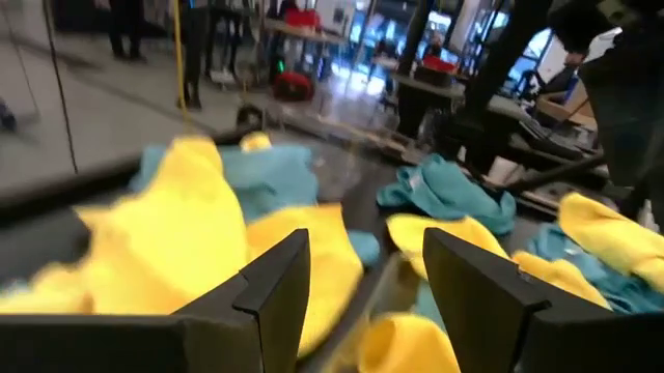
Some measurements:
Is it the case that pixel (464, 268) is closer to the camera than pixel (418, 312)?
Yes
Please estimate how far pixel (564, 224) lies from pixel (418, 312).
My estimate is 336mm.
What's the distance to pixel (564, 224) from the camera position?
It's about 513mm away.
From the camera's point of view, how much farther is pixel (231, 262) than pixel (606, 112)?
Pixel (231, 262) sits 56mm further back.
